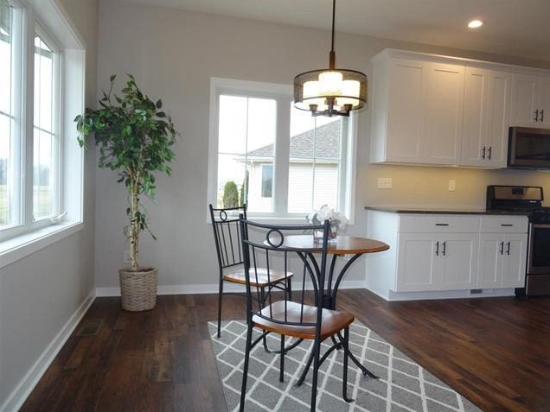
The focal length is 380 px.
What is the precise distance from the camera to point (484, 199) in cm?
442

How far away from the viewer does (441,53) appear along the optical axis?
4.21m

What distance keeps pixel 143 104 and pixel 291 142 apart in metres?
1.56

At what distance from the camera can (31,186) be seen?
2104 mm

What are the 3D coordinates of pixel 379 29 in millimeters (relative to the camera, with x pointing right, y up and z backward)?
(1046, 1772, -3837)

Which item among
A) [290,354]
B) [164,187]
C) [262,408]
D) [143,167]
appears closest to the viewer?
[262,408]

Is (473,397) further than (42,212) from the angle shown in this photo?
No

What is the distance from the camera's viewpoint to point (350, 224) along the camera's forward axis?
4.04 meters

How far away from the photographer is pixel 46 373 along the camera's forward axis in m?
2.07

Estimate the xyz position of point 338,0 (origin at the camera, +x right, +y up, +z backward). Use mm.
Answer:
(540, 1749, -3247)

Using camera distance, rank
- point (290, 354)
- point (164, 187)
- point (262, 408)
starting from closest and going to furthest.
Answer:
point (262, 408) → point (290, 354) → point (164, 187)

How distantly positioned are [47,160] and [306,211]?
2.41 meters

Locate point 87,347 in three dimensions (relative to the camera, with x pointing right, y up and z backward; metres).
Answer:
(-1.18, -0.90, -2.42)

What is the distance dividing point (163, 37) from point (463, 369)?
139 inches

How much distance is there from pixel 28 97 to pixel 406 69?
3.22m

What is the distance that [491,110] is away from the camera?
403 centimetres

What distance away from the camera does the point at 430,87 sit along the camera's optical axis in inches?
151

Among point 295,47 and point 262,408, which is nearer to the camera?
point 262,408

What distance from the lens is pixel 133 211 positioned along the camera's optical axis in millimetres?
3118

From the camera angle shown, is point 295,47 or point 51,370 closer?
point 51,370

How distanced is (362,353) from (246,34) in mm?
3015

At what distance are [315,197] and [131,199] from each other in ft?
6.03

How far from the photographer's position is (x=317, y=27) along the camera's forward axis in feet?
12.5
